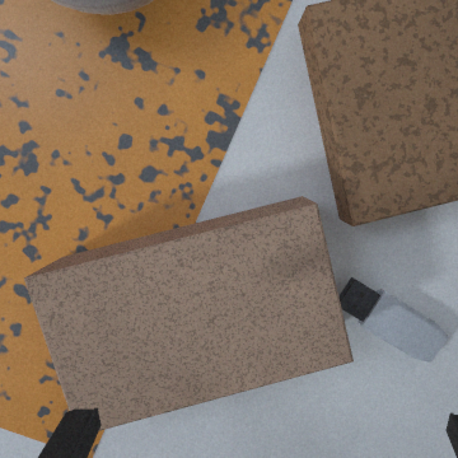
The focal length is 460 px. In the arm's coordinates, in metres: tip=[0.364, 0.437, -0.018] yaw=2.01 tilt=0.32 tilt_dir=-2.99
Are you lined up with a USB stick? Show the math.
USB stick: pixel (393, 321)
Spot straight below the gripper: (262, 348)
Gap right in the picture: about 0.050 m
Gap up in the picture: about -0.001 m
Picture right, in the arm's axes = (cos(yaw), sin(yaw)) = (cos(2.01), sin(2.01)) = (-0.425, 0.905)
Picture up, in the arm's axes = (-sin(yaw), cos(yaw)) = (-0.905, -0.425)
Move = gap right * picture right + gap up * picture up = 0.050 * (-0.425, 0.905) + (-0.001) * (-0.905, -0.425) = (-0.020, 0.046) m
Target = tip + move = (0.364, 0.437) + (-0.020, 0.046) = (0.344, 0.483) m
Distance to move = sqrt((-0.020)^2 + 0.046^2) = 0.050 m
Lined up (within 0.02 m)? 0.050 >= 0.02, so no
